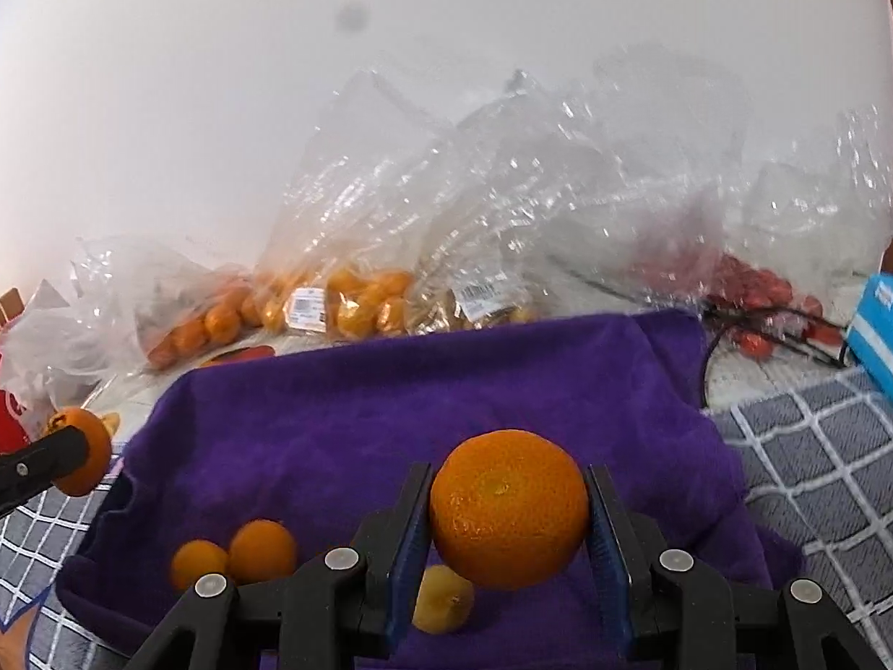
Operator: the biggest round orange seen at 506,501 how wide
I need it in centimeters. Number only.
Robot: 3.6
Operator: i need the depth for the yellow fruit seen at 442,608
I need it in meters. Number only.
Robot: 0.141
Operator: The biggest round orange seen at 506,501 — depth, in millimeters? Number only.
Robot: 92
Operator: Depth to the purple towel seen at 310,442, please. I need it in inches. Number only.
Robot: 9.9
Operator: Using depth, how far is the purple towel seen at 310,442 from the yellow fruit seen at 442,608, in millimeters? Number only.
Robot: 153
